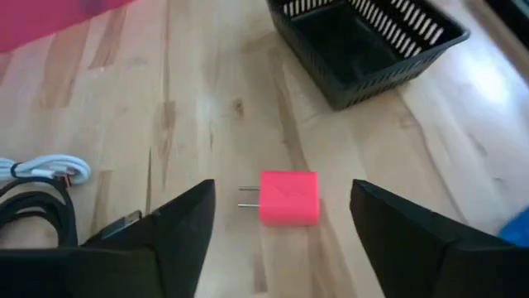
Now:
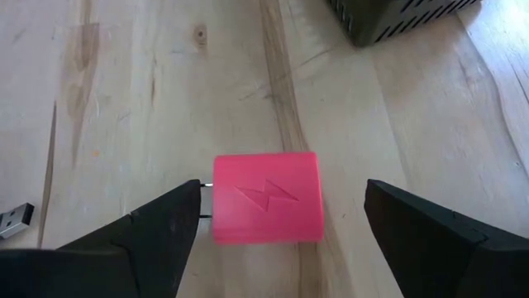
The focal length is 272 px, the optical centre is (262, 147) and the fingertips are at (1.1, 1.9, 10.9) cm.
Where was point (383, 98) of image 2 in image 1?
[354, 140]
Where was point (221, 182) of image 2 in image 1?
[265, 183]
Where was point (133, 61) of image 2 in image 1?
[198, 123]
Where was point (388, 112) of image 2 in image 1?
[358, 149]
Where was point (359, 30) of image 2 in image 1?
[335, 101]
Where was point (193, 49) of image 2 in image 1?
[235, 114]
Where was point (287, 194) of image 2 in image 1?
[299, 192]
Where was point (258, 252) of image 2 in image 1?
[283, 235]
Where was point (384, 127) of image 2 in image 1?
[356, 158]
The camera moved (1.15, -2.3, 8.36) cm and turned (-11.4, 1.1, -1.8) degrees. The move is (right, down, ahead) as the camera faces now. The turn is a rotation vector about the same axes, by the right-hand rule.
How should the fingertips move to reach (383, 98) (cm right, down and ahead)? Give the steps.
Same point in image 1: (354, 140)
Lens distortion: small
Corrected for the turn = (354, 140) rotated by (11.4, -1.1, 1.8) degrees = (351, 88)
Shift in x = 351 - 383 = -32 px
Pixels from centre = 351 - 262 = 89 px
Depth = (focal length × move right - pixels from centre × move ahead) / shift = (272 × 1.15 - 89 × 8.36) / (-32) = (312.8 - 744.04) / (-32) = -431.24 / (-32) = 13.5 cm
Right of the camera = (x - centre x) × depth / focal length = (383 - 262) × 13.5 / 272 = 6.0 cm
Down from the camera = (y - centre y) × depth / focal length = (98 - 147) × 13.5 / 272 = -2.4 cm
Offset = (right, down, depth) - fingertips = (6.0, -2.4, 13.5) - (1.1, 1.9, 10.9) = (4.9, -4.3, 2.6) cm
Would closing now pinch that exact spot? no
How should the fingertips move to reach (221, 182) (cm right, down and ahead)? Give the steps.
Same point in image 1: (265, 183)
Lens distortion: small
Corrected for the turn = (265, 183) rotated by (11.4, -1.1, 1.8) degrees = (259, 129)
Shift in y = 129 - 182 = -53 px
Pixels from centre = 129 - 147 = -18 px
Depth = (focal length × move down - pixels from centre × move ahead) / shift = (272 × (-2.3) - (-18) × 8.36) / (-53) = (-625.6 - (-150.48)) / (-53) = -475.12 / (-53) = 9.0 cm
Right of the camera = (x - centre x) × depth / focal length = (221 - 262) × 9.0 / 272 = -1.4 cm
Down from the camera = (y - centre y) × depth / focal length = (182 - 147) × 9.0 / 272 = 1.2 cm
Offset = (right, down, depth) - fingertips = (-1.4, 1.2, 9.0) - (1.1, 1.9, 10.9) = (-2.5, -0.7, -1.9) cm
Would closing now pinch that exact spot? maybe
